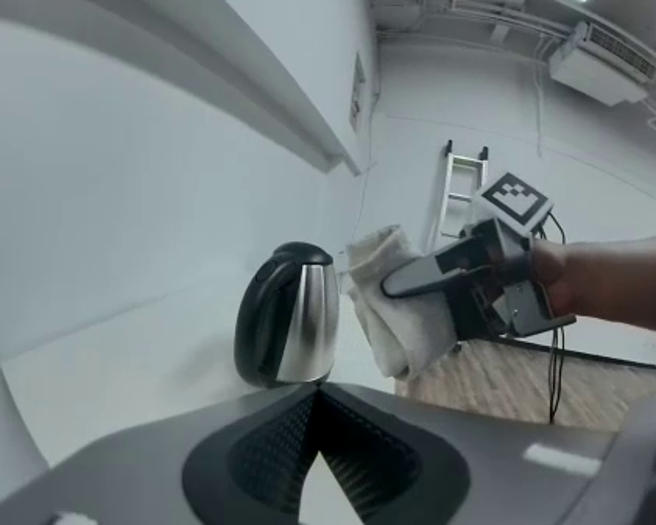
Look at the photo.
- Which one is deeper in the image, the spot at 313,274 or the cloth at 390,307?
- the spot at 313,274
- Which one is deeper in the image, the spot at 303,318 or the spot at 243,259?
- the spot at 243,259
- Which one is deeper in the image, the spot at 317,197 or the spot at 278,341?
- the spot at 317,197
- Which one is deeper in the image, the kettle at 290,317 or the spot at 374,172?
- the spot at 374,172
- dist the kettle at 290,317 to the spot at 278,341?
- 41 millimeters
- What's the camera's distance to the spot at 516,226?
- 176 millimeters
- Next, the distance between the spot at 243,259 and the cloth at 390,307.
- 781 millimeters
